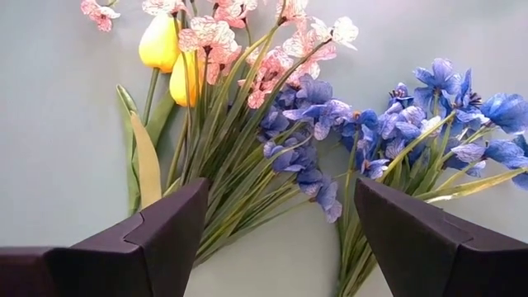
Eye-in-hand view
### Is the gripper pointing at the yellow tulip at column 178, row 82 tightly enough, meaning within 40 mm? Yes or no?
no

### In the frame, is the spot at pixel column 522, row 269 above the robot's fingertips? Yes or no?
No.

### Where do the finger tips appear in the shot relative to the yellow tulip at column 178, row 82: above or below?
Below.

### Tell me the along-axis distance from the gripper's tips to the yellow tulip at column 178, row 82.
Roughly 109 mm.

